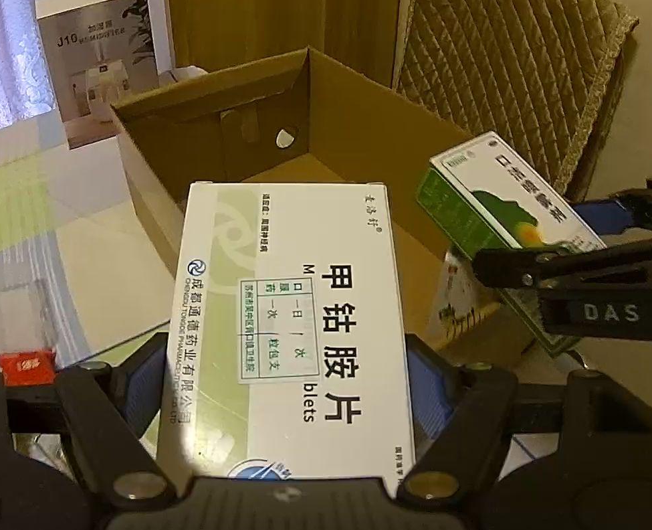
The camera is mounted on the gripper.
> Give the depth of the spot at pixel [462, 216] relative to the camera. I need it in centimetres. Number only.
23.5
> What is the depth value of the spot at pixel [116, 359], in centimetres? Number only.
35.9
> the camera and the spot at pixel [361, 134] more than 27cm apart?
yes
